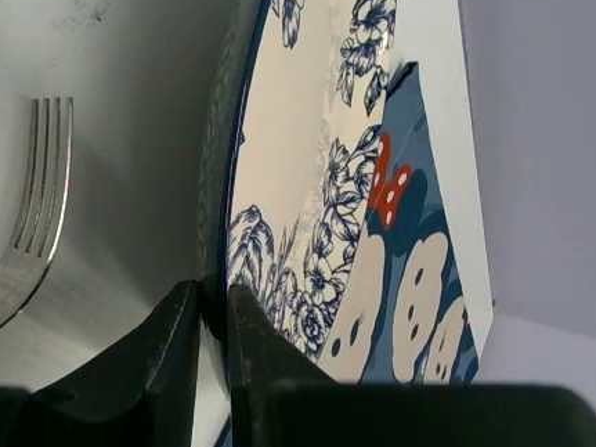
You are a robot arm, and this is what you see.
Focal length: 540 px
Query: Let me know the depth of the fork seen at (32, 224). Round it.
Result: approx. 15 cm
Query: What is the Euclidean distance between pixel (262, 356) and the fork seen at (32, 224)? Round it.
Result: approx. 10 cm
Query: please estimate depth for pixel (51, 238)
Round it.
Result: approx. 16 cm
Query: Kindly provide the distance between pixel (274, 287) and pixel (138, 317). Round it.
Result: approx. 5 cm
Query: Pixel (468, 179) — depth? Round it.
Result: approx. 59 cm
